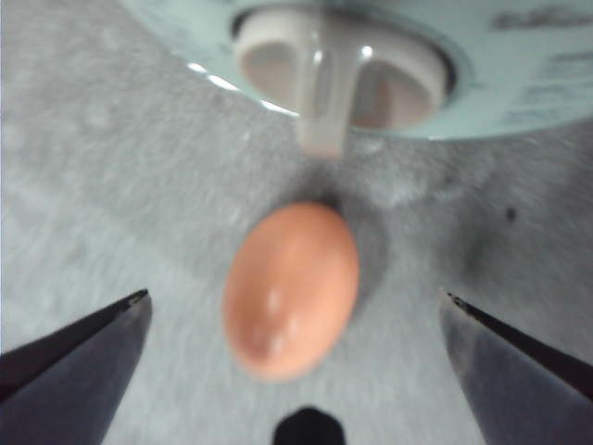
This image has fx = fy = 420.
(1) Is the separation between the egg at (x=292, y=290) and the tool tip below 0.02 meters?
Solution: yes
